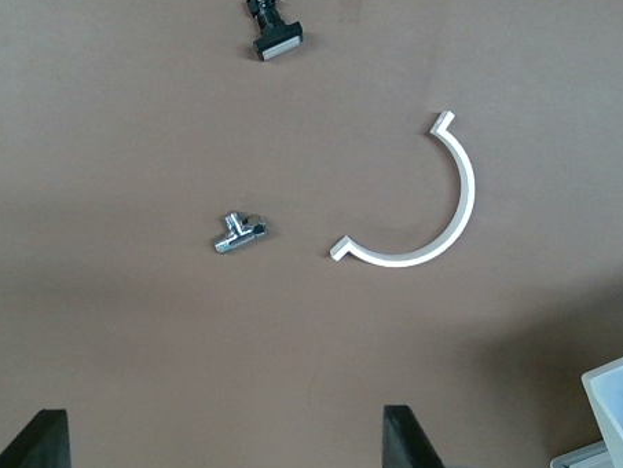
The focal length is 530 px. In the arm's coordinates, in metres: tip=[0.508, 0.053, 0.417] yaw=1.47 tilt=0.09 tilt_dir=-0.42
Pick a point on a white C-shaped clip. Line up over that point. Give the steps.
White C-shaped clip: at (345, 245)
Where the gripper would land: (264, 209)
Gap right in the image: about 0.087 m
Gap up in the image: about -0.039 m
Image right, in the arm's axes = (cos(yaw), sin(yaw)) = (cos(1.47), sin(1.47)) = (0.101, 0.995)
Image up, in the arm's axes = (-sin(yaw), cos(yaw)) = (-0.995, 0.101)
Move = gap right * image right + gap up * image up = 0.087 * (0.101, 0.995) + (-0.039) * (-0.995, 0.101) = (0.048, 0.083) m
Goal = tip + move = (0.508, 0.053) + (0.048, 0.083) = (0.556, 0.136) m
Distance to move = sqrt(0.048^2 + 0.083^2) = 0.096 m
Already lined up (within 0.02 m)? 0.096 >= 0.02, so no
